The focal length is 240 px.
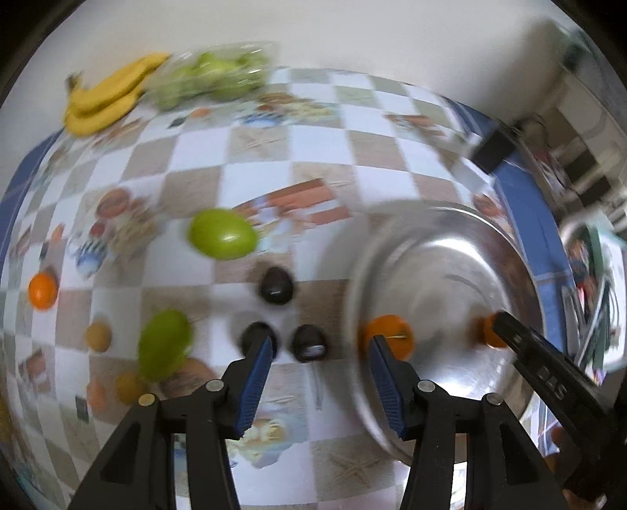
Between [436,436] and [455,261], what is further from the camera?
[455,261]

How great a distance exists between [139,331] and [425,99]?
0.50m

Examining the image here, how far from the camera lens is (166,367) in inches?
4.98

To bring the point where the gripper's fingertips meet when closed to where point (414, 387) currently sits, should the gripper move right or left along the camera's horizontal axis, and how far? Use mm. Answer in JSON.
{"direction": "right", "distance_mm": 34}

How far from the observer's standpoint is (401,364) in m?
0.09

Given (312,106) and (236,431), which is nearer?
(236,431)

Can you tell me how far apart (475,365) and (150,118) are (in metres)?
0.50

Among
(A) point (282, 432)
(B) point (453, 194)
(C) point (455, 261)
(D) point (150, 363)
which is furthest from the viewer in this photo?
(B) point (453, 194)

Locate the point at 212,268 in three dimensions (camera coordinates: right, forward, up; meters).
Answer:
(-0.082, 0.177, 0.006)

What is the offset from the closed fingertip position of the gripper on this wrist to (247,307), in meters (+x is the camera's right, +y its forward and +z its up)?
(-0.051, 0.041, 0.011)

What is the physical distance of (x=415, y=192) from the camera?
0.752 ft

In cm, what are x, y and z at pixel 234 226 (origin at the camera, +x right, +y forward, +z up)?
(-5.7, 15.6, 3.4)

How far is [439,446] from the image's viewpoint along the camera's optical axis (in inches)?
1.84

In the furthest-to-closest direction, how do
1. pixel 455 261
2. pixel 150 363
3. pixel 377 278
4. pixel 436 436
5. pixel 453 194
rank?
pixel 453 194
pixel 455 261
pixel 377 278
pixel 150 363
pixel 436 436

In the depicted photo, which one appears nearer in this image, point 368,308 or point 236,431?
point 236,431

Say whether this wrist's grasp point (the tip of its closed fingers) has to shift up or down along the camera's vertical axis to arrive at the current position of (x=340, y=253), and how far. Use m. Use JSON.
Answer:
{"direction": "up", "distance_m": 0.053}

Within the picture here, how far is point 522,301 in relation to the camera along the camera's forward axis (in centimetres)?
19.2

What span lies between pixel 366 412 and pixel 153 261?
0.20 meters

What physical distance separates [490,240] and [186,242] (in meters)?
0.29

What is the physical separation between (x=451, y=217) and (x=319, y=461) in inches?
9.20

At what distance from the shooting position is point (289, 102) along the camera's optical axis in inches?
9.92

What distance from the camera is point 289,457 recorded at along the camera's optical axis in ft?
0.46

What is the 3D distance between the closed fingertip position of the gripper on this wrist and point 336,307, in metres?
0.05

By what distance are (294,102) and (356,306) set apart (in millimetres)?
270

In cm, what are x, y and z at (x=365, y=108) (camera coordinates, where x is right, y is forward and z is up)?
(6.5, 26.7, 22.8)

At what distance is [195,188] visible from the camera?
0.643ft

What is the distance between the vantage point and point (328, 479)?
0.14 metres
